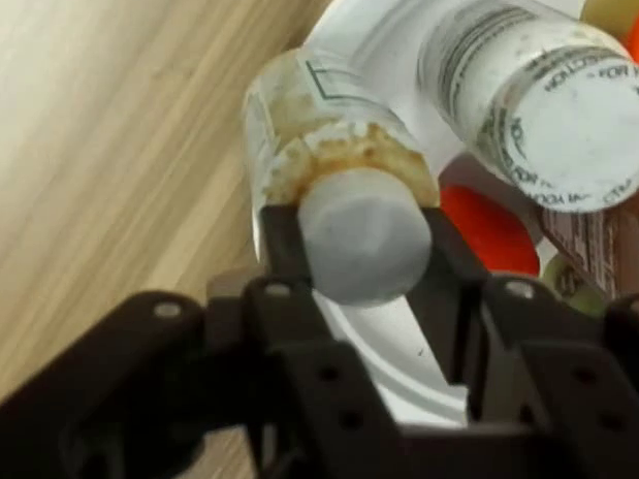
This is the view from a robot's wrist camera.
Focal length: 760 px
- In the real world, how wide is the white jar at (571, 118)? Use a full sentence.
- The physical width of the white jar at (571, 118) comes out to 44 millimetres.
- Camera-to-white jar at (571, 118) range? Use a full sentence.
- The white jar at (571, 118) appears at a camera distance of 179 millimetres.
